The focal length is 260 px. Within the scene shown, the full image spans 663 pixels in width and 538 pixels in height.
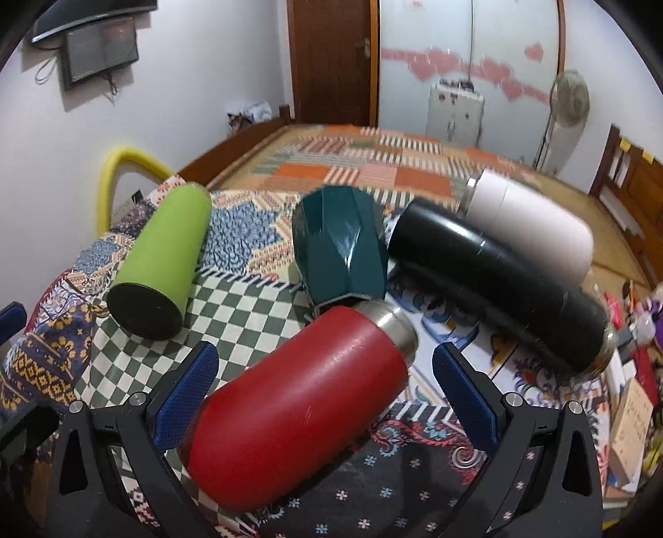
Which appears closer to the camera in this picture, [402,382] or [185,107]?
[402,382]

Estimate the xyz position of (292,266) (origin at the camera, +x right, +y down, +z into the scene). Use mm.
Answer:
(-28, -7, 228)

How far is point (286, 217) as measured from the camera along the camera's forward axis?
0.286m

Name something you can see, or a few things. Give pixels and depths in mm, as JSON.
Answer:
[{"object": "black flask", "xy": [497, 282], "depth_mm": 140}, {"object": "dark teal faceted cup", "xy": [340, 244], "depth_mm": 154}, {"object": "white flask", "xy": [535, 215], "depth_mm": 152}, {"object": "green cup", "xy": [162, 257], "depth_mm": 163}, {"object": "red flask", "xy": [303, 402], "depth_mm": 89}]

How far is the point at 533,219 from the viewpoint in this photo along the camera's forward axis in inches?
6.00

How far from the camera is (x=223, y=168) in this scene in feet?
2.667

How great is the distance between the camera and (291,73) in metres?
2.065

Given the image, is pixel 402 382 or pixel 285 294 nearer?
pixel 402 382

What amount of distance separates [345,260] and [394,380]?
0.240ft

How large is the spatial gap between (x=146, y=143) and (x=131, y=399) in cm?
143.2

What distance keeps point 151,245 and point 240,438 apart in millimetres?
159

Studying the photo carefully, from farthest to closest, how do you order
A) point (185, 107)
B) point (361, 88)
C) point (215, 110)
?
point (361, 88)
point (215, 110)
point (185, 107)

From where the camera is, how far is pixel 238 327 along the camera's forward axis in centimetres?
18.4

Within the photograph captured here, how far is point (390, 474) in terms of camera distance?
4.17 inches

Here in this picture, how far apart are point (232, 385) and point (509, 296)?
168 mm

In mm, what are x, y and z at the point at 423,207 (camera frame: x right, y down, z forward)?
(73, -49, 175)

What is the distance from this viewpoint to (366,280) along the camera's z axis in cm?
14.7

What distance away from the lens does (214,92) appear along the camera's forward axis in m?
1.309
